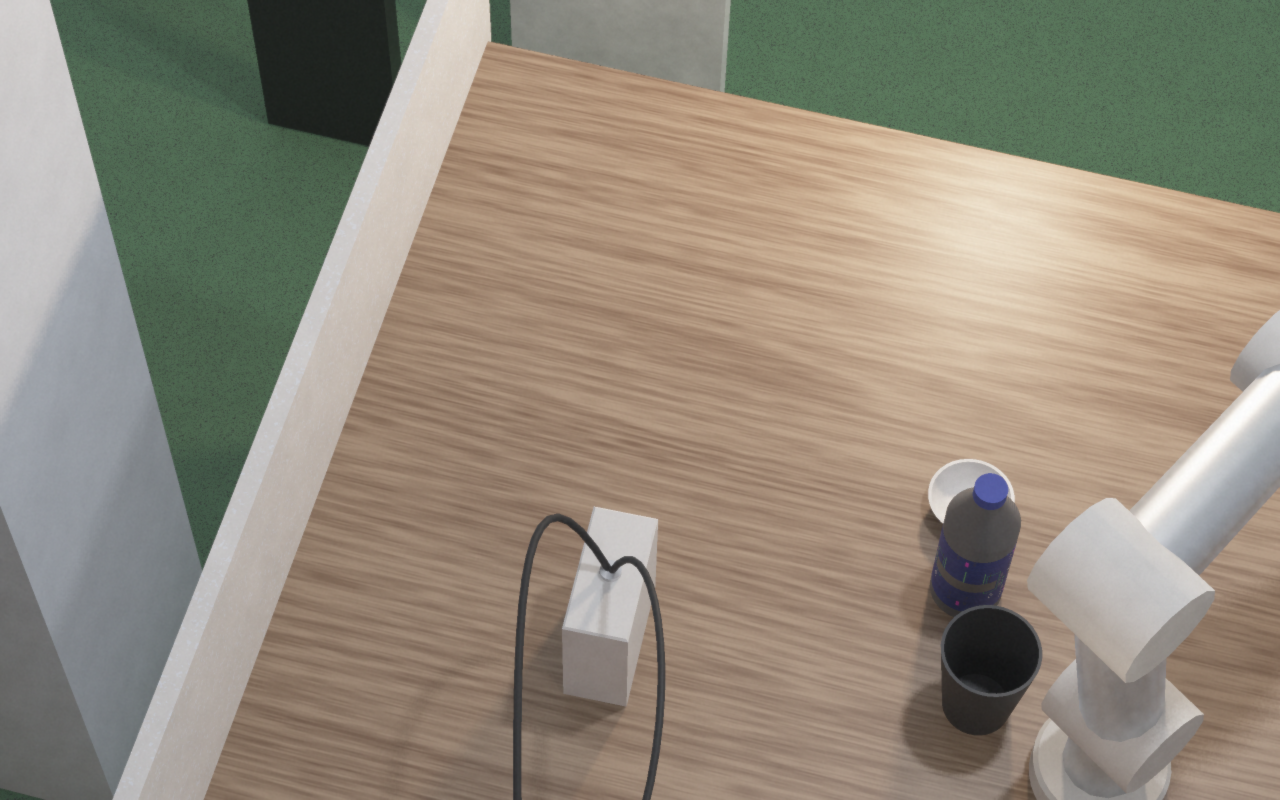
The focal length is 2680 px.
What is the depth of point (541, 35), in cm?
372.3
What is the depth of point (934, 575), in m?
2.478
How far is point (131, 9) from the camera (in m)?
3.902
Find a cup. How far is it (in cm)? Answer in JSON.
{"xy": [986, 666], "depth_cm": 244.8}
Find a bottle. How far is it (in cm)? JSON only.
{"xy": [975, 546], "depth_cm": 237.9}
